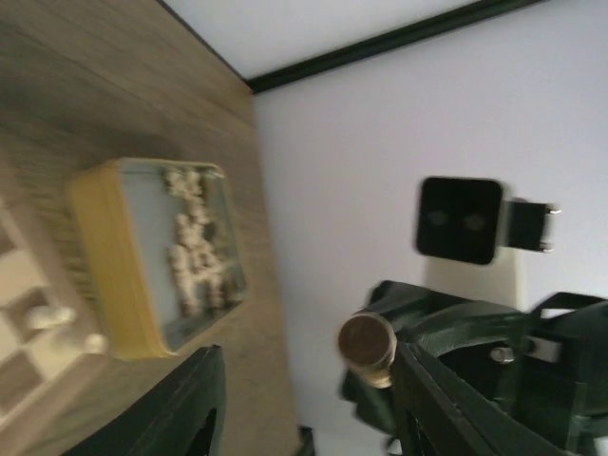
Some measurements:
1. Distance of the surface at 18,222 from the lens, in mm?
257
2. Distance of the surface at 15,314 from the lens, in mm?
244
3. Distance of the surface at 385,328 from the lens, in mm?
105
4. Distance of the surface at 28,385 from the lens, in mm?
244
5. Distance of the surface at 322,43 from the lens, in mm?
736
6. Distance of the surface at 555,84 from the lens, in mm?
655
